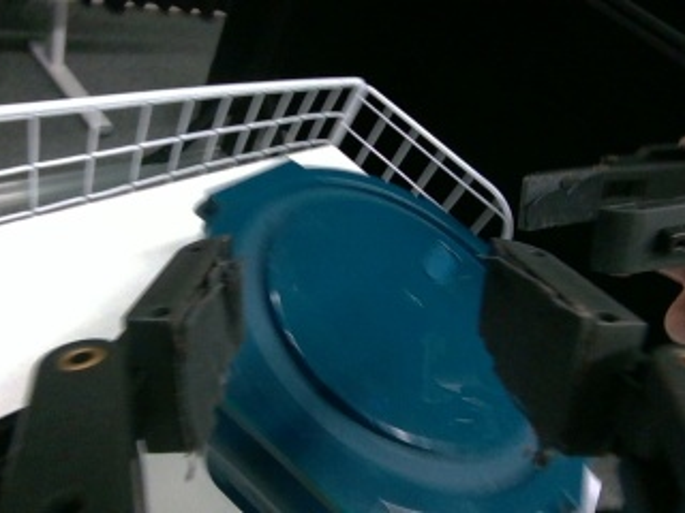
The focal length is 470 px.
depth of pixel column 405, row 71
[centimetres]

About 118.6cm.

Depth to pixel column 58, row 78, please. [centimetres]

About 146.1cm.

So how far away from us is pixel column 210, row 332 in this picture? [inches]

About 3.1in.

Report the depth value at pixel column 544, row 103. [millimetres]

About 1031mm.

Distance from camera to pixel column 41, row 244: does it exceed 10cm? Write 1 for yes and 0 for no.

1

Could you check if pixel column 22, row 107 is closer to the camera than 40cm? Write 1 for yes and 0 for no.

1

